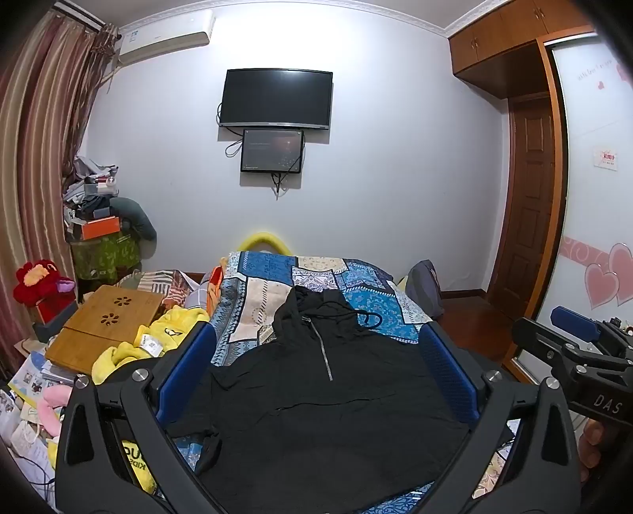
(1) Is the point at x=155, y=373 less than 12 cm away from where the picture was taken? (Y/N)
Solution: Y
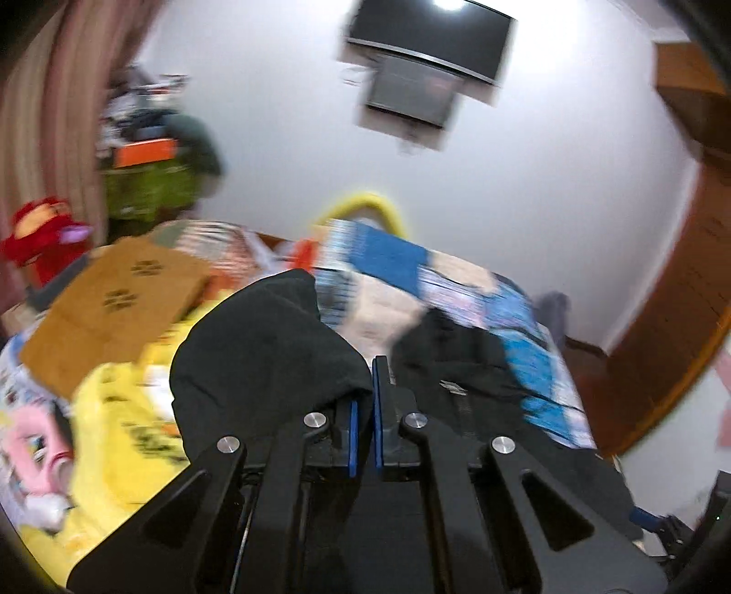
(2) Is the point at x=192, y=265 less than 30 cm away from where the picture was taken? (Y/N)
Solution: N
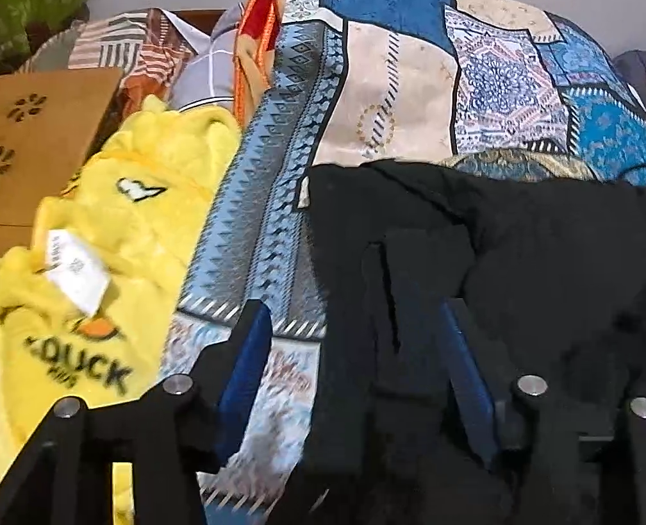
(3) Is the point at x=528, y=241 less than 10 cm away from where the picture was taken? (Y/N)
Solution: N
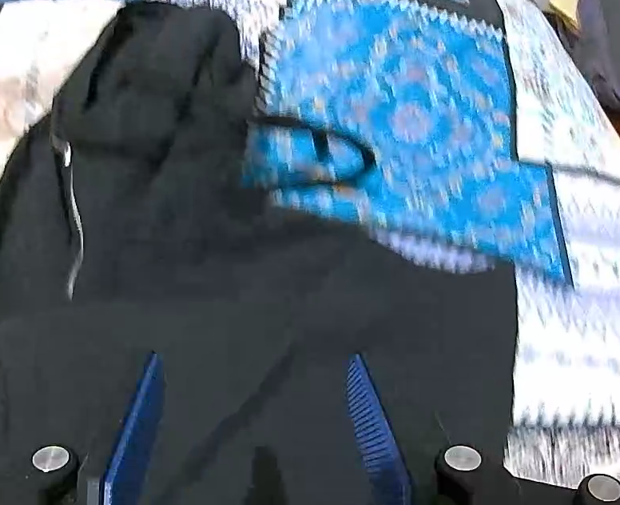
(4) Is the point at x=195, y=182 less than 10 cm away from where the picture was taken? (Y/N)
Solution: N
